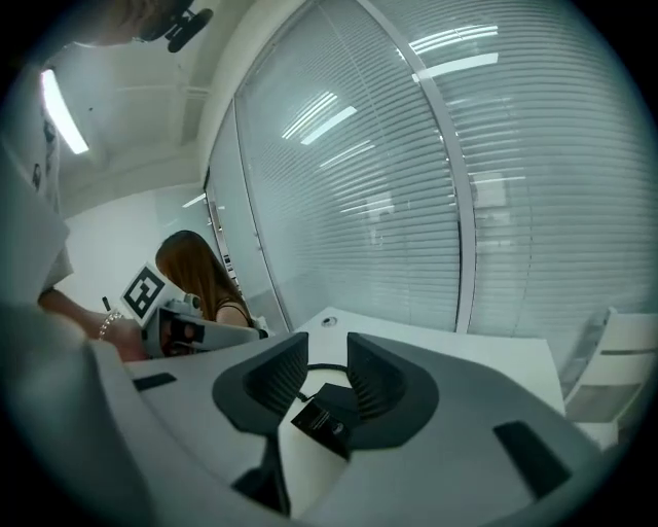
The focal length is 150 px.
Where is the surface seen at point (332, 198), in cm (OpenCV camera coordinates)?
(1.1, -22.7, 54.1)

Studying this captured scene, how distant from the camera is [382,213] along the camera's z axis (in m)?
0.443

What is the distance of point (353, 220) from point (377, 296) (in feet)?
0.934

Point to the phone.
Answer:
[321,418]

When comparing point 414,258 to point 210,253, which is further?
point 210,253

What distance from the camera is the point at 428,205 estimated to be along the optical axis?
0.351 metres

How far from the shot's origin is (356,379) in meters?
0.090

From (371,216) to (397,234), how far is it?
9.7 cm

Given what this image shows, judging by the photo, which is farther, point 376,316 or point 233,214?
point 233,214

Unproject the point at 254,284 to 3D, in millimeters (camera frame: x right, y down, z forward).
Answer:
(-692, 222, 1341)

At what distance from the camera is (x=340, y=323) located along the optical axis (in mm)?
554

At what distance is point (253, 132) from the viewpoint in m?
0.740

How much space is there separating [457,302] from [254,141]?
123.8cm

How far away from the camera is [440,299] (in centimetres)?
39.5

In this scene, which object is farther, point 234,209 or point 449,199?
point 234,209

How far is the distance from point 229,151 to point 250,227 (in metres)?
0.732

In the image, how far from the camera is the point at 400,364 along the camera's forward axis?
60 mm

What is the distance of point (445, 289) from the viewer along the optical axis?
37.9 cm
